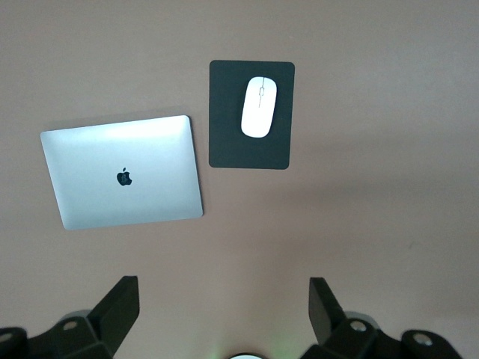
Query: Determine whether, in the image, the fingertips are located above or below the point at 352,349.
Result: Above
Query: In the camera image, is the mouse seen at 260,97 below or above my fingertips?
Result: Above
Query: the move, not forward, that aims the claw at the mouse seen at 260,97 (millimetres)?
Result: 44 millimetres right; 189 millimetres up
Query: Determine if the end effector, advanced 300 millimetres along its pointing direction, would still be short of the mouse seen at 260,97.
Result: Yep
